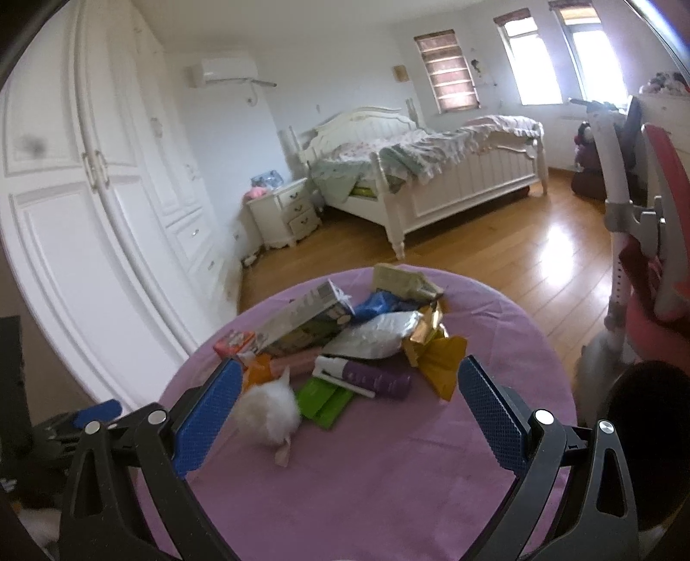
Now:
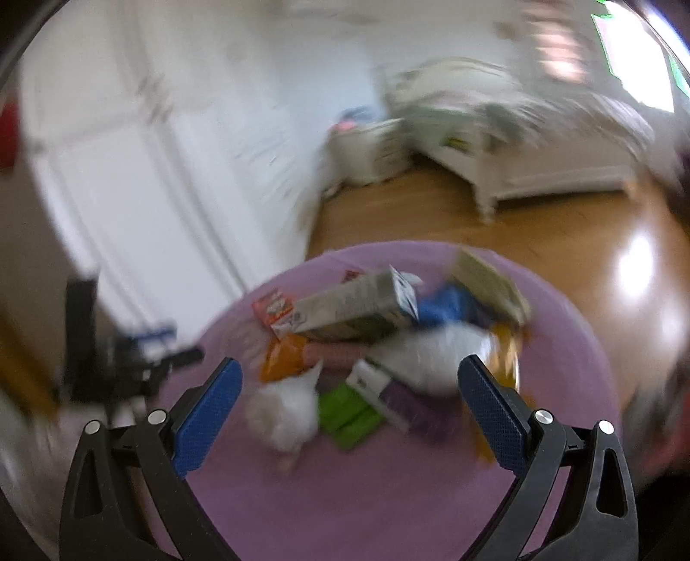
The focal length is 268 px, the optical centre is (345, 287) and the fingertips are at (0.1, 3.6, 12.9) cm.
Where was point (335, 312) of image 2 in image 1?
[291, 323]
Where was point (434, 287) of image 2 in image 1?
[362, 297]
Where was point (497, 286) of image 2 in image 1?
[412, 281]
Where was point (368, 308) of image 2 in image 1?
[316, 311]
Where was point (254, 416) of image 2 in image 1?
[245, 413]
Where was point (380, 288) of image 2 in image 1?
[322, 294]
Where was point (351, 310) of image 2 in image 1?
[303, 317]
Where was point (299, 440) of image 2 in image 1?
[287, 429]
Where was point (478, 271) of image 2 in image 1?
[394, 275]
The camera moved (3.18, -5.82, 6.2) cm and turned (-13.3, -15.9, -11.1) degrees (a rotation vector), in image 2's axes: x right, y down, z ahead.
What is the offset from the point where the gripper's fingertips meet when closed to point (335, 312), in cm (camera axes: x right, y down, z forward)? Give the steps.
In image 1: (291, 323)
Lens distortion: small
Without the rotation = (291, 323) rotated by (13.3, 15.9, 11.1) degrees = (366, 257)
Parallax in y = 257 - 312 = -55 px
Pixels from centre = 257 - 287 = -30 px
Depth = (focal length · move down - pixels from centre · move ahead) / parallax = (268 · (-5.82) - (-30) · 6.2) / (-55) = (-1559.76 - (-186)) / (-55) = -1373.76 / (-55) = 25.0 cm
Right of the camera = (x - centre x) · depth / focal length = (335 - 345) · 25.0 / 268 = -0.9 cm
Down from the camera = (y - centre y) · depth / focal length = (312 - 287) · 25.0 / 268 = 2.3 cm
From the fingertips = (right, down, depth) - fingertips = (-0.9, 2.3, 25.0) - (0.1, 3.6, 12.9) = (-1.0, -1.3, 12.1) cm
Between the fingers? no
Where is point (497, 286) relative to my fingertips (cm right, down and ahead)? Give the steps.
In image 1: (412, 281)
Lens distortion: significant, but it mostly cancels in the depth
Without the rotation = (412, 281) rotated by (13.3, 15.9, 11.1) degrees = (509, 236)
Parallax in y = 236 - 286 = -50 px
Pixels from centre = 236 - 287 = -51 px
Depth = (focal length · move down - pixels from centre · move ahead) / parallax = (268 · (-5.82) - (-51) · 6.2) / (-50) = (-1559.76 - (-316.2)) / (-50) = -1243.56 / (-50) = 24.9 cm
Right of the camera ≈ 16.0 cm
Down from the camera ≈ -0.1 cm
From the fingertips = (right, down, depth) - fingertips = (16.0, -0.1, 24.9) - (0.1, 3.6, 12.9) = (15.9, -3.7, 12.0) cm
Between the fingers? no
